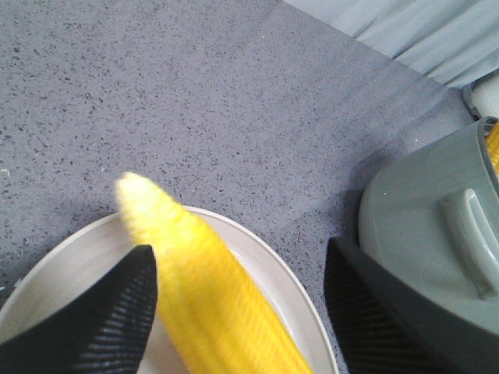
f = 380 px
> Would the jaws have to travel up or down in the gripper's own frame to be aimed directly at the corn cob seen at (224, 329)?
Down
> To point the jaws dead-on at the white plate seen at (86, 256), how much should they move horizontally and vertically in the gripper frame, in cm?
Left: 7.5 cm / down: 3.8 cm
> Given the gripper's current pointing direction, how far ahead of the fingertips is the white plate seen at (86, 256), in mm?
64 mm
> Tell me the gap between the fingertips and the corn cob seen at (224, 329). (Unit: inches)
2.6 in
